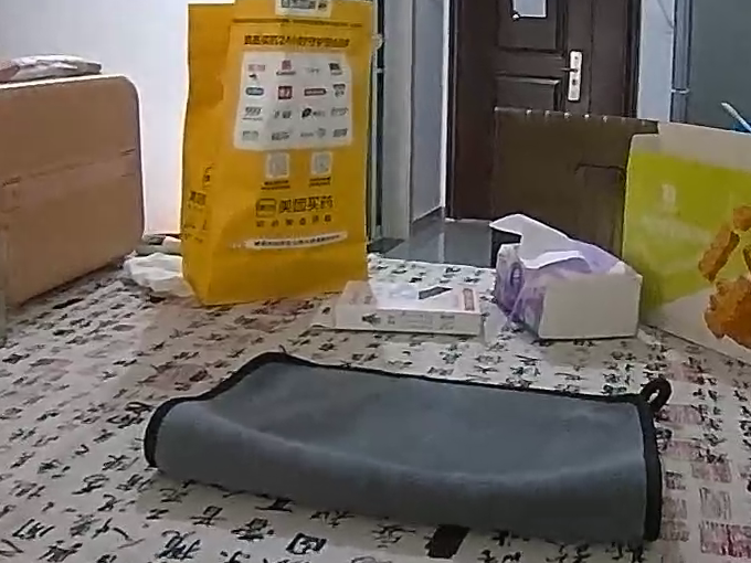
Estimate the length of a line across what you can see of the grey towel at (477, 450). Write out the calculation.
True size ≈ 29.1 cm
Endpoints: (148, 428), (658, 463)
Size in the image = sqrt((658 - 148)^2 + (463 - 428)^2) = 511 px
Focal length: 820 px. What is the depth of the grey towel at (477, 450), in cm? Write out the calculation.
Depth = focal length * true size / size in the image = 820 * 29.1 / 511 = 46.7 cm
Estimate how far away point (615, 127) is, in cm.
139.6
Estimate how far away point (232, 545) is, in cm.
41.7
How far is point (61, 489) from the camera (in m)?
0.464
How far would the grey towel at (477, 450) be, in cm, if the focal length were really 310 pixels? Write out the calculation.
Depth = focal length * true size / size in the image = 310 * 29.1 / 511 = 17.7 cm
